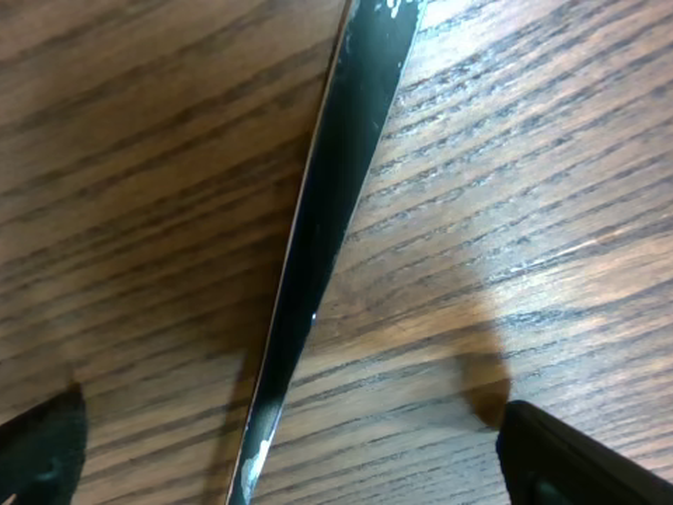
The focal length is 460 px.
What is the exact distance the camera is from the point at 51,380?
0.289ft

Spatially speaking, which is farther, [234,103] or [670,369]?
[670,369]

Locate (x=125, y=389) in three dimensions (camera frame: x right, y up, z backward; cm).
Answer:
(-4.4, -2.8, -9.1)

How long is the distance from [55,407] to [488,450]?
92 millimetres

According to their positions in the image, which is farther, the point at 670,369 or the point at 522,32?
the point at 670,369

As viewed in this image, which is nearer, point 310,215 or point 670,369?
point 310,215

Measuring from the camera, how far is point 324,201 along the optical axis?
0.078m

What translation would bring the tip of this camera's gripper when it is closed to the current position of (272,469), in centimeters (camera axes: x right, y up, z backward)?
(-0.5, -1.6, -0.8)

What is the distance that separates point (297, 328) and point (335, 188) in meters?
0.028

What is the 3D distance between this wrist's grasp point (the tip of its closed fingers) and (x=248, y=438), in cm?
1.1

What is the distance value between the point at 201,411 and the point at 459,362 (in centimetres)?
5.5

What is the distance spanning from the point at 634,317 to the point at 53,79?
0.113m

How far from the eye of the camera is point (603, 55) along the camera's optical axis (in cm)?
7.4

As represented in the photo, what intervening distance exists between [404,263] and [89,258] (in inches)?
2.27

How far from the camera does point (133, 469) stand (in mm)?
99

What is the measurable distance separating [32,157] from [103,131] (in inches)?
0.52

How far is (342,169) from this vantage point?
0.076 m

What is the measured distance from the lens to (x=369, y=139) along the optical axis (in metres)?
0.075

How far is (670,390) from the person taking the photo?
10.3 centimetres

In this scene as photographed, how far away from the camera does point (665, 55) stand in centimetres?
7.5

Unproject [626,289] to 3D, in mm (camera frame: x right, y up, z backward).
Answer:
(55, -7, -92)

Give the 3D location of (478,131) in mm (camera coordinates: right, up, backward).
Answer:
(23, 20, -77)

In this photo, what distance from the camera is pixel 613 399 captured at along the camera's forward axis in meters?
0.103

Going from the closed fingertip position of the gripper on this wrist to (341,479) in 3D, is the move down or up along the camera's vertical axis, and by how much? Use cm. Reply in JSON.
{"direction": "down", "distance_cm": 1.9}

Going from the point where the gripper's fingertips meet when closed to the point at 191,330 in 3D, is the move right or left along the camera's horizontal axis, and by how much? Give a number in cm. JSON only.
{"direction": "left", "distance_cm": 1.8}
